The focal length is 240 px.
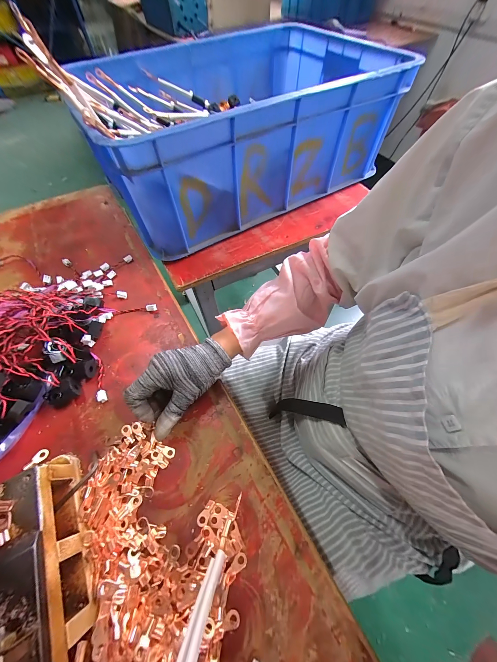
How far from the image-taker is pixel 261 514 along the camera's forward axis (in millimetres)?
254

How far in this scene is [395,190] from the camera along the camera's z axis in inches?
8.26

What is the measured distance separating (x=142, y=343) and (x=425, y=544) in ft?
1.57

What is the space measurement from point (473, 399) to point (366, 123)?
530 mm

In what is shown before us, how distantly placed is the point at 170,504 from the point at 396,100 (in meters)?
0.73

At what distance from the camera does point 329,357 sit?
39.7cm

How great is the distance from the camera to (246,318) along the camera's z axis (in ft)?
1.05

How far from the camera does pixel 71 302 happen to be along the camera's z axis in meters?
0.35

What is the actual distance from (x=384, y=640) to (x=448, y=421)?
959 mm

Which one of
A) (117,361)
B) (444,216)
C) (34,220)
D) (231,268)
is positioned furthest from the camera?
(34,220)

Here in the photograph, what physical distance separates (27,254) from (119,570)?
532mm

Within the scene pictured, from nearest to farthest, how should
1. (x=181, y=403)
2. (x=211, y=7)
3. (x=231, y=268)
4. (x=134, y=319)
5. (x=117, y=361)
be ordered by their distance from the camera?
(x=181, y=403) → (x=117, y=361) → (x=134, y=319) → (x=231, y=268) → (x=211, y=7)

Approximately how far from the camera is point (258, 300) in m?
0.32

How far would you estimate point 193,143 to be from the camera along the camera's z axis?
1.077ft

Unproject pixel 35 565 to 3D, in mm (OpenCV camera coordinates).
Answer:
(-168, 185, 186)

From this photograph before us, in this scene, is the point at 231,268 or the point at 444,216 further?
the point at 231,268

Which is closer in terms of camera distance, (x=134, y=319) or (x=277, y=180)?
(x=134, y=319)

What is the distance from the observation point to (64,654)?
0.571ft

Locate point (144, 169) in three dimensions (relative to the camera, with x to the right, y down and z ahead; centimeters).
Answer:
(-14.4, -22.4, 32.8)

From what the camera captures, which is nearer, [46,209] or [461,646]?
[46,209]

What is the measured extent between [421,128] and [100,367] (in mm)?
1666

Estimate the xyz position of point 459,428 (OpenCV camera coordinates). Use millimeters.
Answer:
(150, 69, 168)

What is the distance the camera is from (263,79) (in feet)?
2.21
